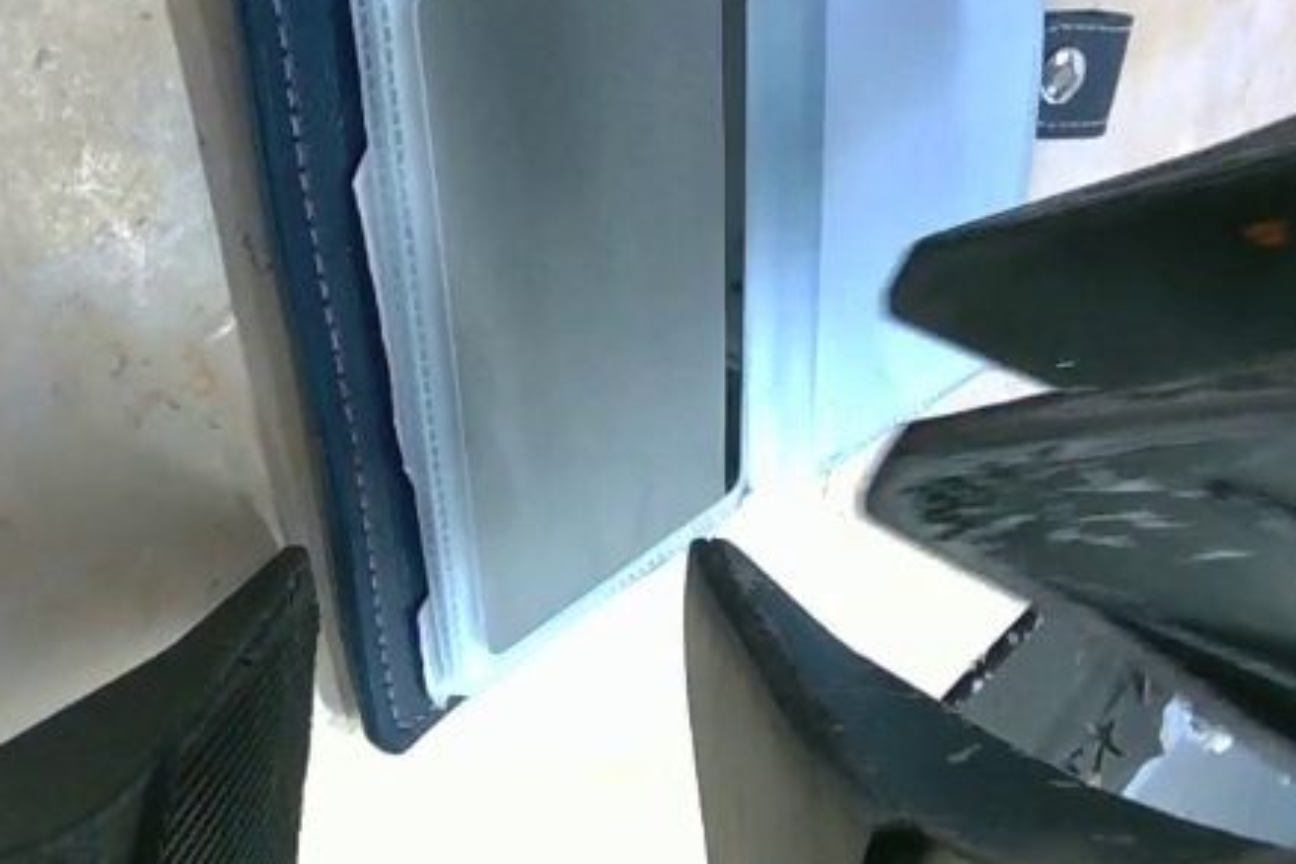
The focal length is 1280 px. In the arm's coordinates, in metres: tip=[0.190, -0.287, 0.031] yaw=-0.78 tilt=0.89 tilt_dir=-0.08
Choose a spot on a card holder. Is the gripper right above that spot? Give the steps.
Card holder: pixel (640, 51)
Where the gripper would land: (451, 542)
Gap right in the picture: about 0.029 m
Gap up in the picture: about 0.057 m
Picture right, in the arm's axes = (cos(yaw), sin(yaw)) = (cos(-0.78), sin(-0.78)) = (0.711, -0.703)
Picture up, in the arm's axes = (-sin(yaw), cos(yaw)) = (0.703, 0.711)
Move = gap right * picture right + gap up * picture up = 0.029 * (0.711, -0.703) + 0.057 * (0.703, 0.711) = (0.061, 0.020) m
Target = tip + move = (0.190, -0.287) + (0.061, 0.020) = (0.251, -0.267) m
Distance to move = sqrt(0.061^2 + 0.020^2) = 0.064 m
Lined up (within 0.02 m)? 0.064 >= 0.02, so no
